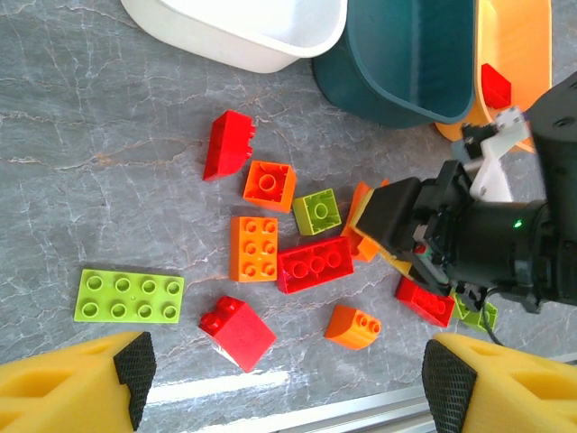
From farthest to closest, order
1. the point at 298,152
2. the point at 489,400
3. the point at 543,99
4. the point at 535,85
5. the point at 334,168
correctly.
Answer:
1. the point at 535,85
2. the point at 334,168
3. the point at 298,152
4. the point at 543,99
5. the point at 489,400

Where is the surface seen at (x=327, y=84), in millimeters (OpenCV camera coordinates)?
(38, -116, 309)

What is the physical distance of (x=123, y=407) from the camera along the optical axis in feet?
0.255

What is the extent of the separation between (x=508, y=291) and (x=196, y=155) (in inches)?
8.80

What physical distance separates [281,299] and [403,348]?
15.9 centimetres

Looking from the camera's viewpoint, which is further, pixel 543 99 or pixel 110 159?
pixel 110 159

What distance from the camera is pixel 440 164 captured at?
0.415m

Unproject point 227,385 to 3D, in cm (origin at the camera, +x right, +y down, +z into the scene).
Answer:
(-4.3, 12.7, 26.7)

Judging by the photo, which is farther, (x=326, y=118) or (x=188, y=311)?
(x=326, y=118)

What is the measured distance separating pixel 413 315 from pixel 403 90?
242 mm

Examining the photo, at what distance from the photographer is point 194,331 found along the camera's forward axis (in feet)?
0.841

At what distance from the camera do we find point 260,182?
273 millimetres

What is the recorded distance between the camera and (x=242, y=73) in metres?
0.288

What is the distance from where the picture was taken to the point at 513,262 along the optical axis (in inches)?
7.81

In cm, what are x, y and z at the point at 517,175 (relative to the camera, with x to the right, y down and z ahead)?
(33.7, -6.0, 50.6)

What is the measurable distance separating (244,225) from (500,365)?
0.672 feet

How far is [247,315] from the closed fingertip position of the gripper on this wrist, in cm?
15.7

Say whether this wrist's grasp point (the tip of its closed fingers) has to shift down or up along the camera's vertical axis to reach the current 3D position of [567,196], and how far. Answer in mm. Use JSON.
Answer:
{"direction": "up", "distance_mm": 44}

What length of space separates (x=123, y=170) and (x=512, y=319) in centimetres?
51.1

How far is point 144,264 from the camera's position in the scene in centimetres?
24.2

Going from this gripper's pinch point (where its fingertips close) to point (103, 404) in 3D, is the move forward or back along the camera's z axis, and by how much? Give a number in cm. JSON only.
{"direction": "back", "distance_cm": 2.4}

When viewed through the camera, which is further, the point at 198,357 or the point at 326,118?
the point at 326,118

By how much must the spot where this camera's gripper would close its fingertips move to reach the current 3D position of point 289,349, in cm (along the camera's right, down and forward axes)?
(0.4, 7.6, 20.3)

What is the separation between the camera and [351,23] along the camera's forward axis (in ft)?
0.865

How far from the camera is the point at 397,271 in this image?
36.7 cm

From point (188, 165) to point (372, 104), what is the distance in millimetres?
161

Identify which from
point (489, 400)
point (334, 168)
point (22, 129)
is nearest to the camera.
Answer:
point (489, 400)
